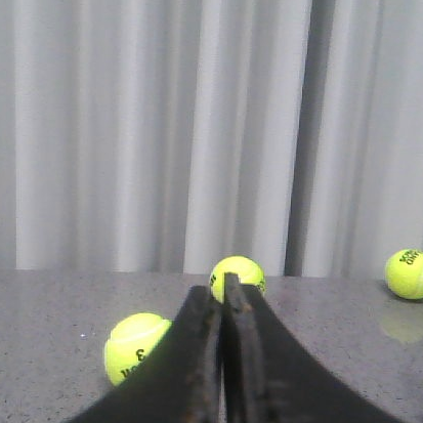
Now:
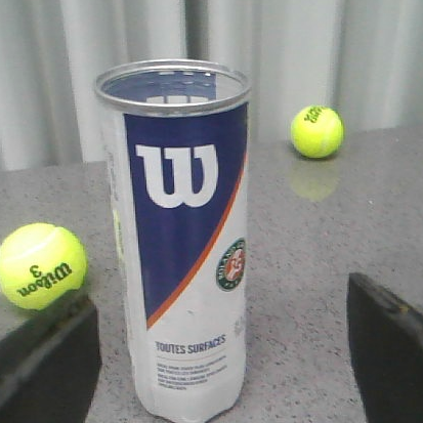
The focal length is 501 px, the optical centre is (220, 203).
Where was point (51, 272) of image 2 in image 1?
hidden
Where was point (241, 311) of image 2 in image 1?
hidden
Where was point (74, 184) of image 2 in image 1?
[173, 291]
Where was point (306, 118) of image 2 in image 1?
[402, 259]
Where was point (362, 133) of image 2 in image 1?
out of view
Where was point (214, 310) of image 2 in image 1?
hidden
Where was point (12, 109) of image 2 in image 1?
[134, 218]
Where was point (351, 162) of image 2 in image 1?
out of view
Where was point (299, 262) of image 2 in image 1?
[389, 396]
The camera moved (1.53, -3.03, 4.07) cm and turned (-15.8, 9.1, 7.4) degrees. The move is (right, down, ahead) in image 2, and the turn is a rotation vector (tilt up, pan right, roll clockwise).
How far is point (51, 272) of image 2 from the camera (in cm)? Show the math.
Match in image 1: hidden, so can't triangulate
Depth ~ 37.9 cm
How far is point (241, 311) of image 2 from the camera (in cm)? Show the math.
Match in image 1: hidden, so can't triangulate
Depth ~ 29.0 cm
